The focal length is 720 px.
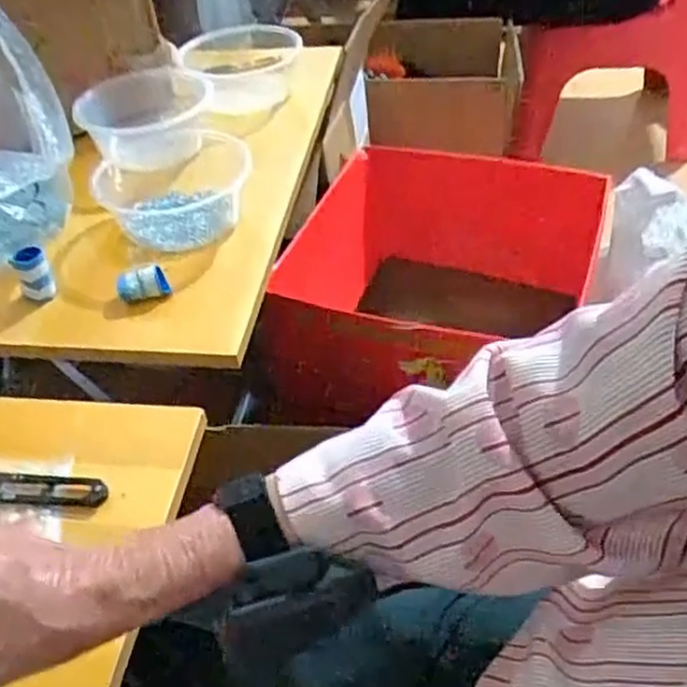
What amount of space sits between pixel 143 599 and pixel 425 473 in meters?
0.135

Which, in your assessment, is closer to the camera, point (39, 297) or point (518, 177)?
point (39, 297)

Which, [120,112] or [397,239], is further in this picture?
[397,239]

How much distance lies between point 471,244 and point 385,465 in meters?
0.878

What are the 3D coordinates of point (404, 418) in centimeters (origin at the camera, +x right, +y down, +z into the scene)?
(2.8, 3.5, 33.6)

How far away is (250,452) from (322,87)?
45.9 cm

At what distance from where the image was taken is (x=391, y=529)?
0.315 meters

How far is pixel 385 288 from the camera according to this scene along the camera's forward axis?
1133mm

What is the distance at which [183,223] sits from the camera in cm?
65.1

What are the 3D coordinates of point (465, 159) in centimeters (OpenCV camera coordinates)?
(17.2, -25.9, 105.8)

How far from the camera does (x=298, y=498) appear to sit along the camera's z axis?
32.2 cm

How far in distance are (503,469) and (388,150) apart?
0.849 m

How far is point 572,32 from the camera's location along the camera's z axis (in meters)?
1.428

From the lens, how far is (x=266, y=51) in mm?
958

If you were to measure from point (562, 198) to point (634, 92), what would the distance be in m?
1.032

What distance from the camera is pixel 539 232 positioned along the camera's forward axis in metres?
1.128

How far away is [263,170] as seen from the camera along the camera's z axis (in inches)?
36.92

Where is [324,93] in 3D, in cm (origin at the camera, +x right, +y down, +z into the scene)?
(-2.5, -31.1, 92.7)

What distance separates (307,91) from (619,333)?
0.717 m

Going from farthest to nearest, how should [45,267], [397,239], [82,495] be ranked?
[397,239] → [45,267] → [82,495]

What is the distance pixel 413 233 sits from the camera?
1.123 meters

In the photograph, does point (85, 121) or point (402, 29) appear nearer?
point (85, 121)

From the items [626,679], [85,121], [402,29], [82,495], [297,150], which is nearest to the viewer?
[626,679]
